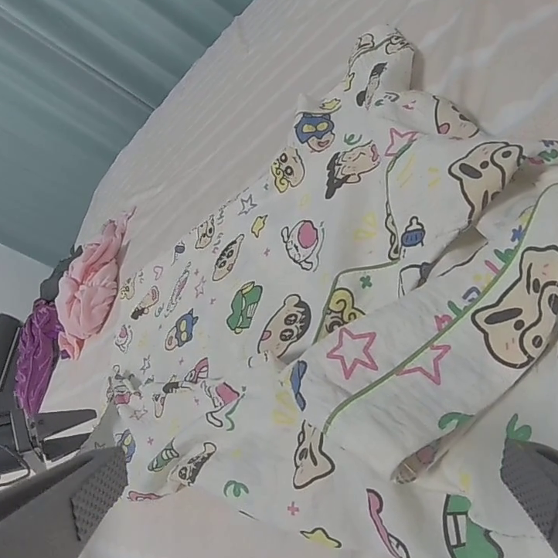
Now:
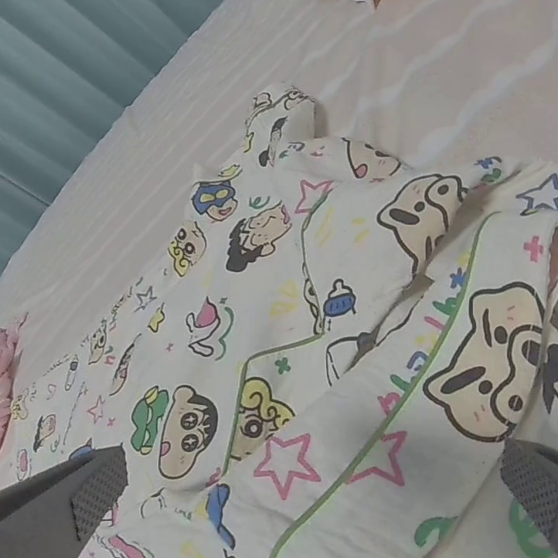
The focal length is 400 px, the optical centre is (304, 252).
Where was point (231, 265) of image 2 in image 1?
[327, 194]
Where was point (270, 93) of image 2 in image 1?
[374, 35]
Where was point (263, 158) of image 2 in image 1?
[361, 98]
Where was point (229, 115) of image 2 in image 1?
[335, 46]
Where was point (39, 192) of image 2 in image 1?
[147, 98]
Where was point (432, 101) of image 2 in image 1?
[517, 71]
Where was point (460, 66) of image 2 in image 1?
[550, 39]
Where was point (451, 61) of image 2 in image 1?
[543, 33]
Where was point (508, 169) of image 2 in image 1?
out of view
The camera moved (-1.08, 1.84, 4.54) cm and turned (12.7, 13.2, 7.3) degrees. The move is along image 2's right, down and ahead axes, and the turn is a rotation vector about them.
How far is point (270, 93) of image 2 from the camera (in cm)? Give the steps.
Match in image 1: (374, 35)
Lens distortion: too large to triangulate
Depth by eye ≈ 35.5 cm
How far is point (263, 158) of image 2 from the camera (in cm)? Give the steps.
Match in image 1: (361, 98)
Lens distortion: too large to triangulate
Depth by eye ≈ 30.8 cm
